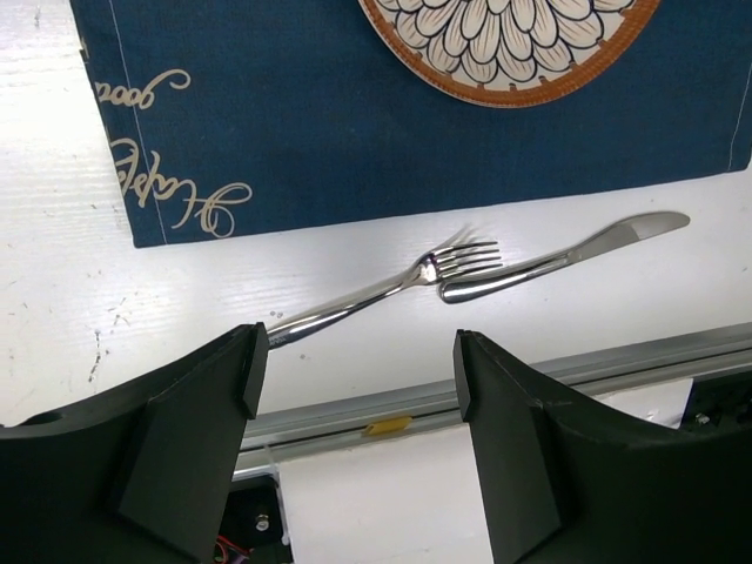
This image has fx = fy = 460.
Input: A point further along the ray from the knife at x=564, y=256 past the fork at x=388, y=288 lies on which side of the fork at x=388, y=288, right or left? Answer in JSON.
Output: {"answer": "left"}
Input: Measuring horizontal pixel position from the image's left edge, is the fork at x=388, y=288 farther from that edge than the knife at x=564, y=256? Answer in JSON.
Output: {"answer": "no"}
